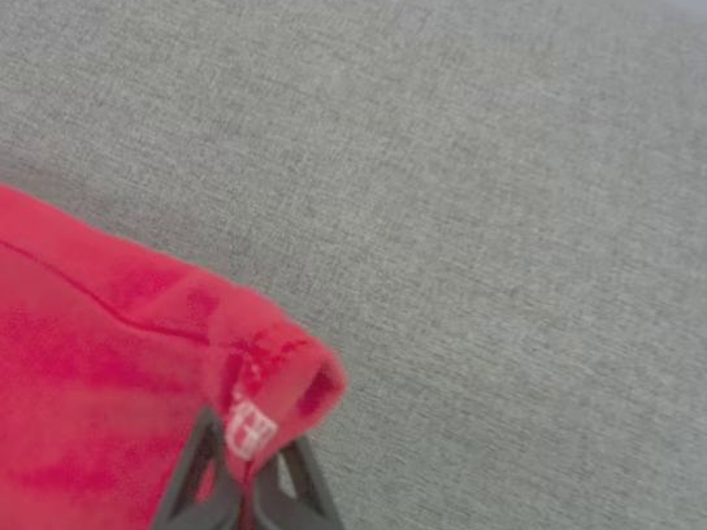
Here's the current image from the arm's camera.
How much more remote from the camera is the point at (668, 82) than the point at (543, 478) in inches? Just the number. 2.4
If you measured straight from the point at (263, 12) to the point at (543, 478) with a ruler, what would you get in inches? Just the number. 6.9
Say how far the point at (129, 390) is from the point at (11, 105). Report lengths in inches. Just the number. 4.3
What's the range from the camera to the point at (11, 105) in inches? Just the number. 7.7
Which is the closer of the two, the point at (263, 12) or the point at (616, 494)? point at (616, 494)
How far off is the point at (668, 82) from the point at (117, 407) in inches? Just the number. 8.7
What's the distance to the point at (129, 390) from the camera position in inches? Just the number. 6.0
How far into the scene is the point at (117, 407), counting from the camera in inches? Just the number. 5.9
